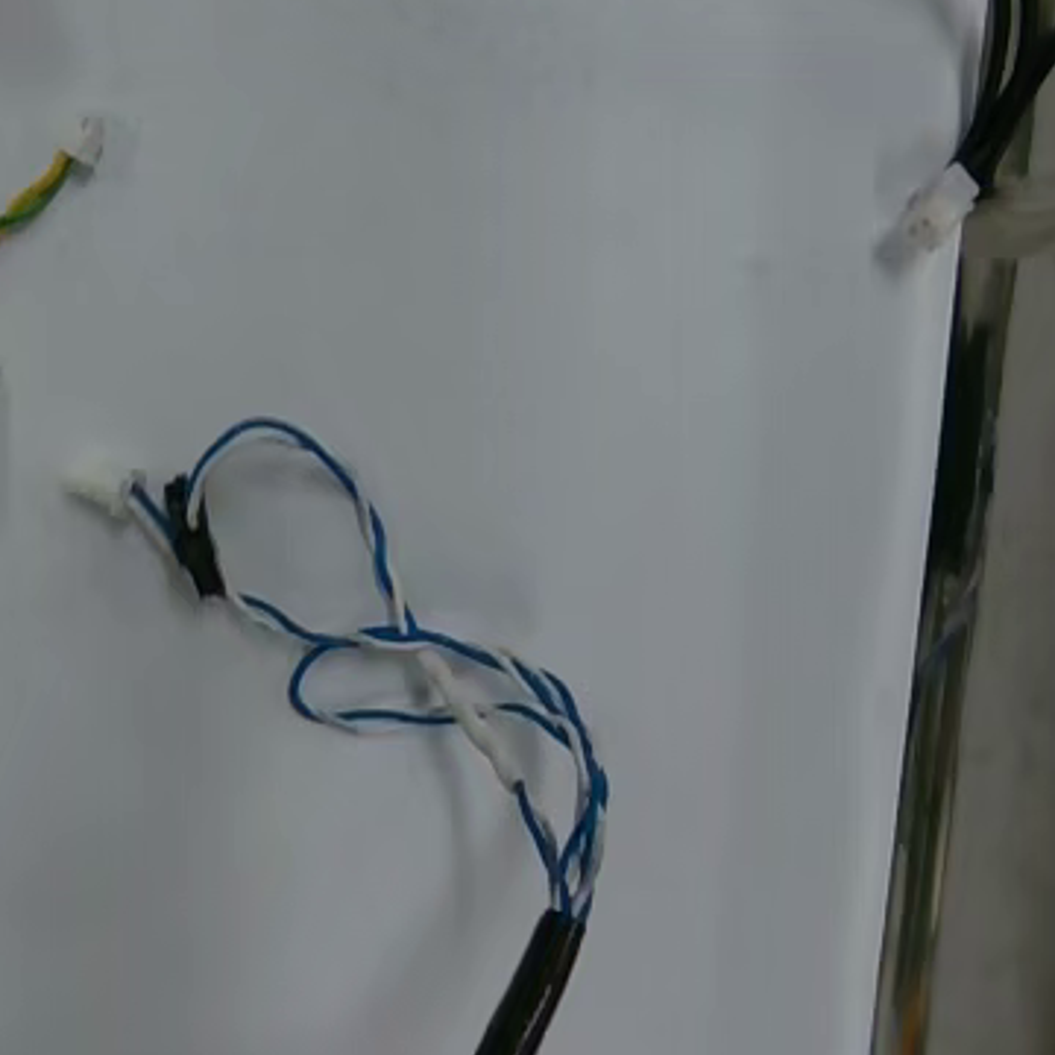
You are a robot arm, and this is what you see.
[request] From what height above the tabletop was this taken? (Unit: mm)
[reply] 142 millimetres
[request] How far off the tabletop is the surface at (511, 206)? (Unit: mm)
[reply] 0 millimetres
